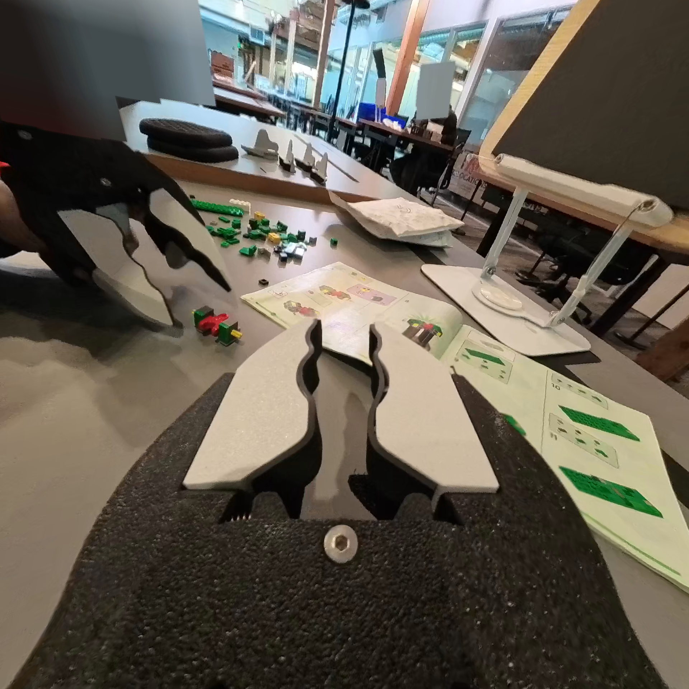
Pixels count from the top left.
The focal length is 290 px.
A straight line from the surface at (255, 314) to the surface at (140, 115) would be 915 mm long.
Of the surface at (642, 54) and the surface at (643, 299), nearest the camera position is the surface at (642, 54).
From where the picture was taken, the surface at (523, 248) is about 3824 mm away.
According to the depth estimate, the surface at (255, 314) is 277 mm from the camera.
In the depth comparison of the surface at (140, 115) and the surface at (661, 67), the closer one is the surface at (661, 67).
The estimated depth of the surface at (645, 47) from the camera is 291 mm.
